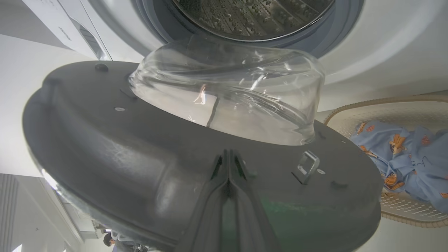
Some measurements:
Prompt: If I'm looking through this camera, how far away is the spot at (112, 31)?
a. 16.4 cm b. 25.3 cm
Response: b

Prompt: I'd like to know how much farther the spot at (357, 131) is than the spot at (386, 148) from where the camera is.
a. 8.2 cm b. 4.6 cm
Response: a

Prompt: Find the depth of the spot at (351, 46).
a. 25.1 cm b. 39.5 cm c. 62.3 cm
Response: a

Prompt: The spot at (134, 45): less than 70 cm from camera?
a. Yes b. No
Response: a

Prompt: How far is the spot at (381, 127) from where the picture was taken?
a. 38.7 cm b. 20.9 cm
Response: a

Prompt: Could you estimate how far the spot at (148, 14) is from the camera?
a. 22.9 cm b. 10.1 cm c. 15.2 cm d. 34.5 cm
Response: a

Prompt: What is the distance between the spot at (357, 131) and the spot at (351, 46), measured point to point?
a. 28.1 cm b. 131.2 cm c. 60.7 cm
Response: a

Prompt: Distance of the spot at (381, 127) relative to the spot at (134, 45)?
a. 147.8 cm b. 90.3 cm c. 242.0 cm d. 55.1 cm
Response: d

